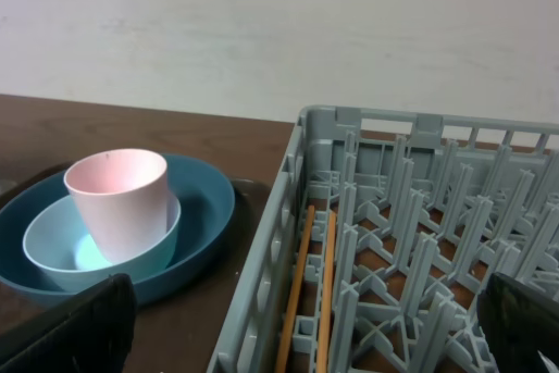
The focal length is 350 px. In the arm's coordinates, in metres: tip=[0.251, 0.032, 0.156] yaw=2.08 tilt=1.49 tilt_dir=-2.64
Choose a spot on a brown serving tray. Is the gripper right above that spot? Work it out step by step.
Brown serving tray: pixel (181, 320)
Where the gripper would land: below the picture
Offset right in the picture ≈ -0.093 m
Offset up in the picture ≈ 0.116 m
Picture right, in the arm's axes = (cos(yaw), sin(yaw)) = (cos(2.08), sin(2.08)) = (-0.487, 0.873)
Picture up, in the arm's axes = (-sin(yaw), cos(yaw)) = (-0.873, -0.487)
Move = offset right * picture right + offset up * picture up = -0.093 * (-0.487, 0.873) + 0.116 * (-0.873, -0.487) = (-0.056, -0.138) m
New position = tip + move = (0.251, 0.032) + (-0.056, -0.138) = (0.195, -0.106) m
Distance to move = sqrt((-0.056)^2 + (-0.138)^2) = 0.149 m
Lined up (within 0.02 m)? 0.149 >= 0.02, so no
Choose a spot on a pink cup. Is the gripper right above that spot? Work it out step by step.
Pink cup: pixel (115, 182)
Where the gripper would land: below the picture
Offset right in the picture ≈ -0.167 m
Offset up in the picture ≈ 0.204 m
Picture right, in the arm's axes = (cos(yaw), sin(yaw)) = (cos(2.08), sin(2.08)) = (-0.487, 0.873)
Picture up, in the arm's axes = (-sin(yaw), cos(yaw)) = (-0.873, -0.487)
Move = offset right * picture right + offset up * picture up = -0.167 * (-0.487, 0.873) + 0.204 * (-0.873, -0.487) = (-0.097, -0.245) m
New position = tip + move = (0.251, 0.032) + (-0.097, -0.245) = (0.154, -0.213) m
Distance to move = sqrt((-0.097)^2 + (-0.245)^2) = 0.264 m
Lined up (within 0.02 m)? 0.264 >= 0.02, so no
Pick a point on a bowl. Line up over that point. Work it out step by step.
Bowl: pixel (60, 248)
Where the gripper would land: below the picture
Offset right in the picture ≈ -0.210 m
Offset up in the picture ≈ 0.168 m
Picture right, in the arm's axes = (cos(yaw), sin(yaw)) = (cos(2.08), sin(2.08)) = (-0.487, 0.873)
Picture up, in the arm's axes = (-sin(yaw), cos(yaw)) = (-0.873, -0.487)
Move = offset right * picture right + offset up * picture up = -0.210 * (-0.487, 0.873) + 0.168 * (-0.873, -0.487) = (-0.044, -0.265) m
New position = tip + move = (0.251, 0.032) + (-0.044, -0.265) = (0.207, -0.233) m
Distance to move = sqrt((-0.044)^2 + (-0.265)^2) = 0.269 m
Lined up before moving (within 0.02 m)? 0.269 >= 0.02, so no
